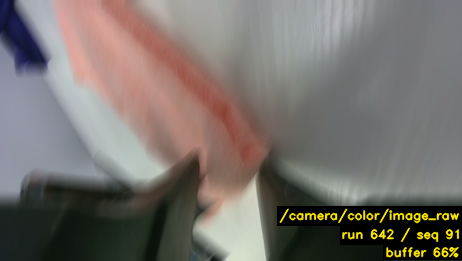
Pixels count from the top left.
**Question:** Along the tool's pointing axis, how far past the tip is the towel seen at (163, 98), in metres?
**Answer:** Close to 0.040 m.

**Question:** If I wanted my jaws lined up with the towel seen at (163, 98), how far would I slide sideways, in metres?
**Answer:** Estimate: 0.044 m to the left.

